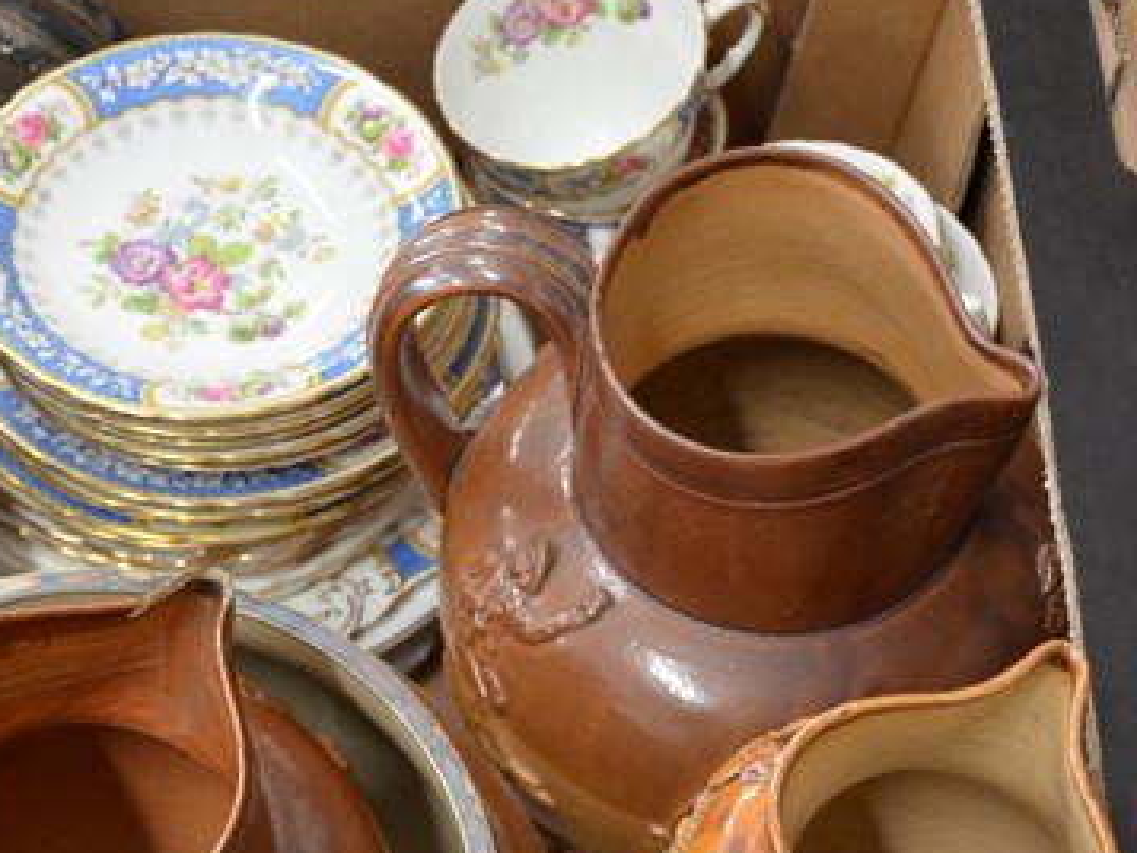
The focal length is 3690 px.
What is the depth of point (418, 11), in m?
1.142
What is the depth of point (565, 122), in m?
1.131
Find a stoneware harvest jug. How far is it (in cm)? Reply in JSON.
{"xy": [715, 485], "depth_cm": 90.1}
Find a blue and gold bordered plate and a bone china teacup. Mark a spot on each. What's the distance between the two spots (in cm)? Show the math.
Blue and gold bordered plate: pixel (189, 224), depth ≈ 109.1 cm
Bone china teacup: pixel (587, 71), depth ≈ 112.8 cm
Gap across the image ≈ 13.1 cm
Depth gap = 112.8 − 109.1 = 3.7 cm
Distance = √(gap across the image² + depth gap²) = √(13.1² + 3.7²) = 13.6 cm
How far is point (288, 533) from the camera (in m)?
1.051
